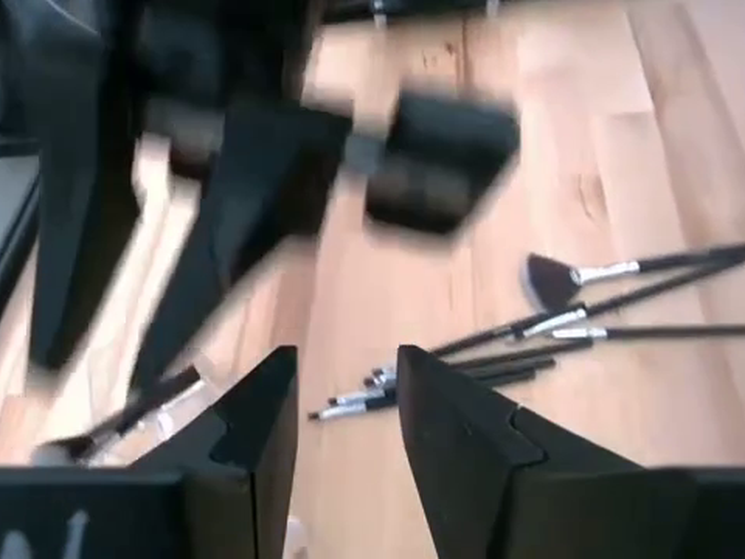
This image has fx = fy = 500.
If this image were shown on a transparent display and viewed from its front, is the long dark handle @ (697, 256) to the left or right of the silver ferrule @ (584, 274)? right
To tow the long dark handle @ (697, 256) further from the centre of the photo, which side of it should the rope be tied to, left or right? right
Would a small pan to the right move the slim dark makeup brush @ (553, 280) closer to the edge of the picture? no
